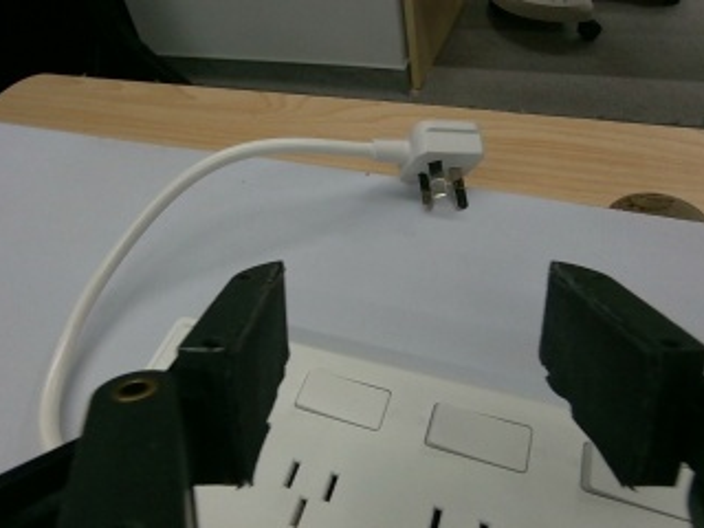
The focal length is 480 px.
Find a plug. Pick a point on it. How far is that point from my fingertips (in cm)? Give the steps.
Where the fingertips would meet: pixel (411, 291), depth ~ 11.2 cm
Plug: pixel (436, 157), depth ~ 22.3 cm
Ahead = object depth - fingertip depth = 22.3 - 11.2 = 11.1 cm
Right of the fingertips ~ 2.1 cm
Down from the fingertips ~ -5.6 cm
Total distance = sqrt(ahead**2 + right**2 + down**2) = sqrt(11.1**2 + 2.1**2 + (-5.6)**2) = 12.6 cm
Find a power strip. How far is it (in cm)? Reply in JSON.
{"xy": [401, 447], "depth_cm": 14.3}
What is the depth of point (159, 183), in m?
0.285
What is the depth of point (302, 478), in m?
0.141
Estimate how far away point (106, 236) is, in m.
0.262
